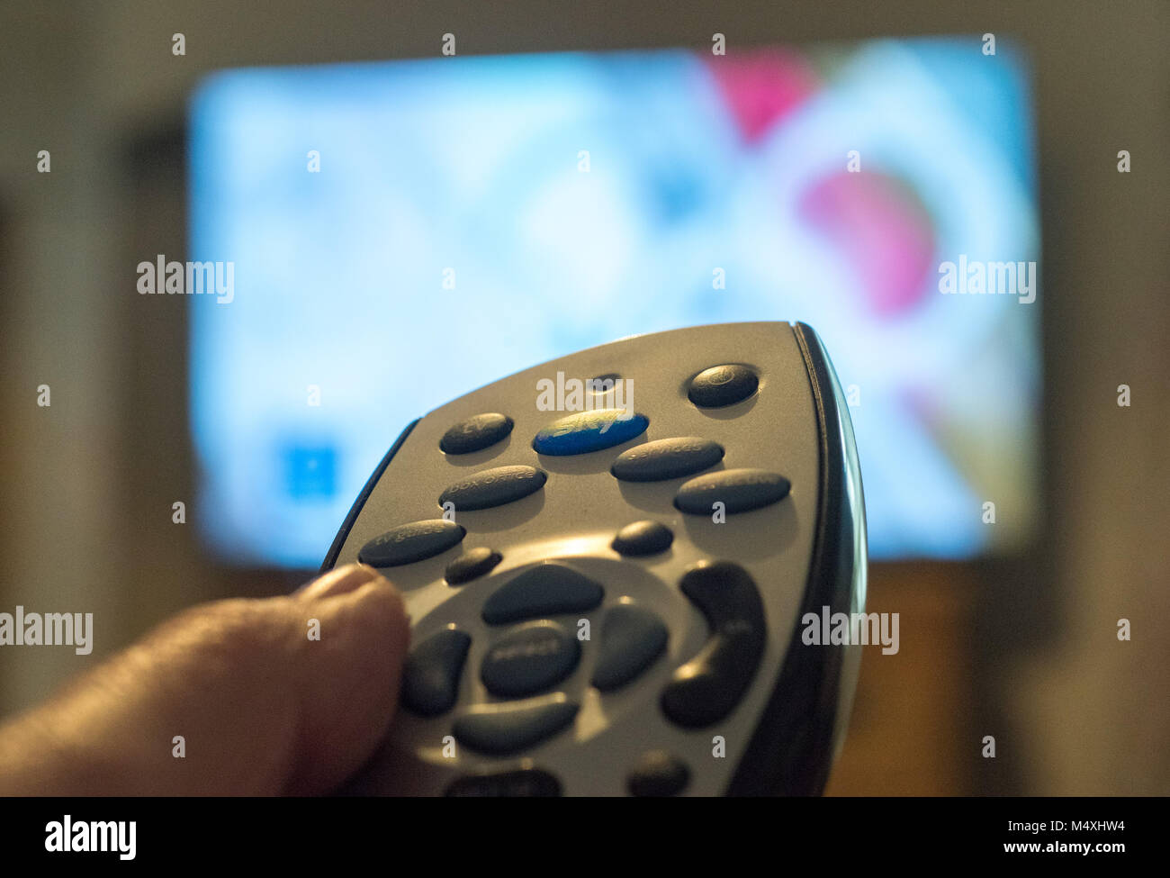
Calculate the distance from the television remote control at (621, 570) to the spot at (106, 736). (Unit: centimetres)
5.5
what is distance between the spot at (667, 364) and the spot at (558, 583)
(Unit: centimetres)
3.7
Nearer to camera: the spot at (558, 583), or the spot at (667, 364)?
spot at (558, 583)
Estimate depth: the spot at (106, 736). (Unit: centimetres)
12.8
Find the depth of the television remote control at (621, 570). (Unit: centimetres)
14.8
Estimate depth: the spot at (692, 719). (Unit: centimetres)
13.5
